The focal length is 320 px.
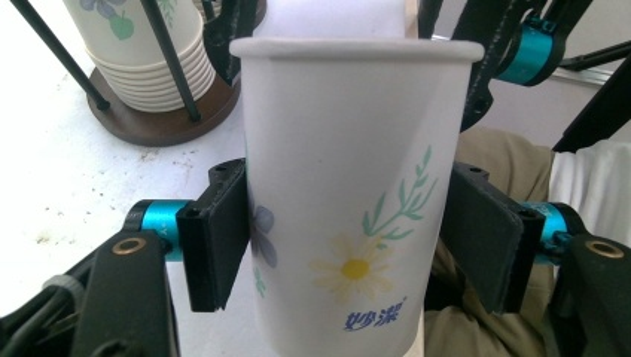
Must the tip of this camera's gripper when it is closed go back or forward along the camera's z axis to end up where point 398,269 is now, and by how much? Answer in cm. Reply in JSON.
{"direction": "back", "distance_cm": 4.4}

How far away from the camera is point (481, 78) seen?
87 mm

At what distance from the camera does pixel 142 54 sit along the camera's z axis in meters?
0.181

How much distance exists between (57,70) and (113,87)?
88 mm

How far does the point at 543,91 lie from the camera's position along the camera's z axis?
1.049 meters

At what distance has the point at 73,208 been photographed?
19.9 centimetres

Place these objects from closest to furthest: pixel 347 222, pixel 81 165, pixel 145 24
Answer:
1. pixel 347 222
2. pixel 145 24
3. pixel 81 165

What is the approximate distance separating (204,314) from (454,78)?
0.172 meters

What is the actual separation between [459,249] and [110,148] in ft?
0.749

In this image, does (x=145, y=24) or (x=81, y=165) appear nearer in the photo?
(x=145, y=24)

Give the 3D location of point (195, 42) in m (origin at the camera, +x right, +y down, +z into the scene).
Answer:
(-0.074, -0.084, 0.199)

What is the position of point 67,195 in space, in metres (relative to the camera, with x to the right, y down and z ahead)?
(-0.157, 0.011, 0.203)

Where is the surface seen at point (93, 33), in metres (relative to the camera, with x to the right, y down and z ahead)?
(-0.119, -0.078, 0.171)

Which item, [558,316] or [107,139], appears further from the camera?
[107,139]

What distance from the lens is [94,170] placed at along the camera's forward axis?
0.212 metres

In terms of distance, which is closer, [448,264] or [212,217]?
[212,217]

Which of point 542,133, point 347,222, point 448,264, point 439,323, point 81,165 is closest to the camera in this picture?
point 347,222

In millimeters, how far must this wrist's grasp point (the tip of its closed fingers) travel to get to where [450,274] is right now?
276

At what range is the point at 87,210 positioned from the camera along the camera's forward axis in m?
0.199

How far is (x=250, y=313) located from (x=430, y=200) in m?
0.143

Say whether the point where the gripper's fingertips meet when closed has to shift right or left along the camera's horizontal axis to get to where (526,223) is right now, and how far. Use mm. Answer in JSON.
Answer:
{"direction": "right", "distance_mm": 32}

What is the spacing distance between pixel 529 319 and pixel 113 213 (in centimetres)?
32.0

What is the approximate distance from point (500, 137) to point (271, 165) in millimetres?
360

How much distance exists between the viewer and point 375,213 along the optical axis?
0.061 metres

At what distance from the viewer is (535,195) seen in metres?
0.319

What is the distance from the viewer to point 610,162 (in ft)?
0.957

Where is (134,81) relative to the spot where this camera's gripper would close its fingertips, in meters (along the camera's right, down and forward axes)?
(-0.120, -0.067, 0.082)
